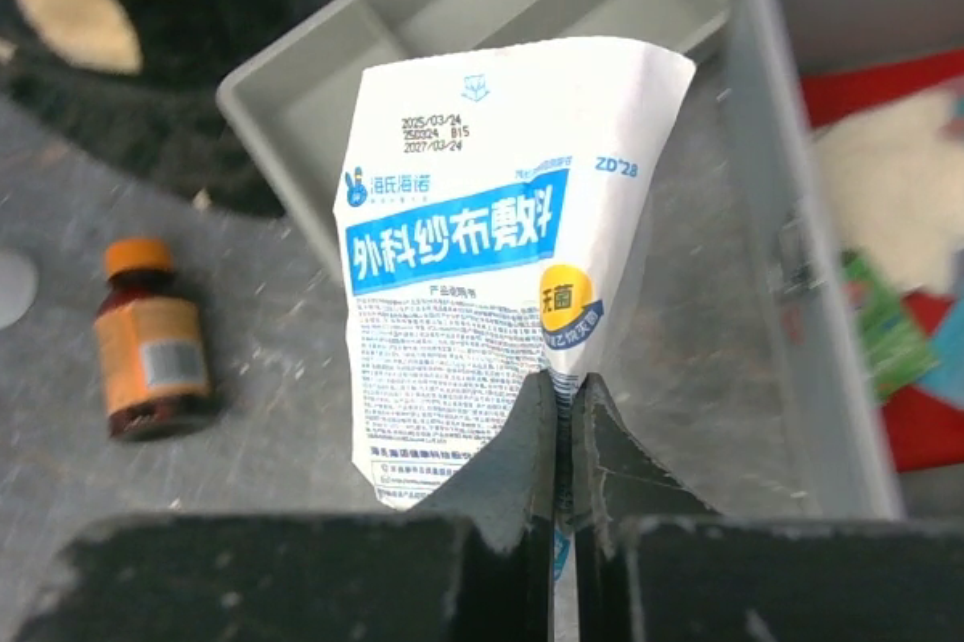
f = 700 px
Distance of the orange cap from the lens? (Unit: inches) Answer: approx. 13.6 inches
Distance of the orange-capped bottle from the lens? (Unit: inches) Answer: approx. 12.6 inches
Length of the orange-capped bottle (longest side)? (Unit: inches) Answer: approx. 4.0 inches
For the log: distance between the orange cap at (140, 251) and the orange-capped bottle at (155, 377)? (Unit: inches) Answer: approx. 2.8 inches
